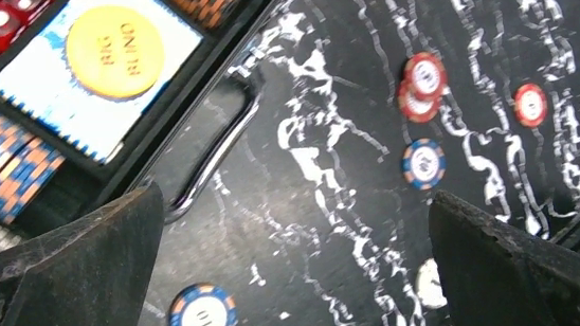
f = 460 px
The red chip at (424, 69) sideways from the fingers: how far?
right by 0.102 m
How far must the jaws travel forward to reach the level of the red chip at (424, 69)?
approx. 0.197 m
